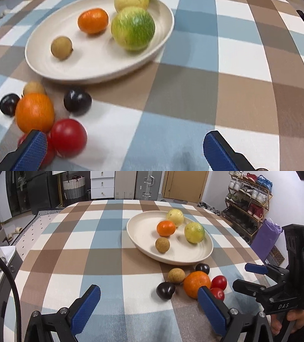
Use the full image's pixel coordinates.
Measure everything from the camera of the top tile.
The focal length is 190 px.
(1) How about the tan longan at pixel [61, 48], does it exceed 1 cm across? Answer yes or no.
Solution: Yes.
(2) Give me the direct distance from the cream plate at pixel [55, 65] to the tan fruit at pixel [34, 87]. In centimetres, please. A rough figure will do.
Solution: 6
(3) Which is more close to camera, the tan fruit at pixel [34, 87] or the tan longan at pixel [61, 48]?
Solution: tan fruit
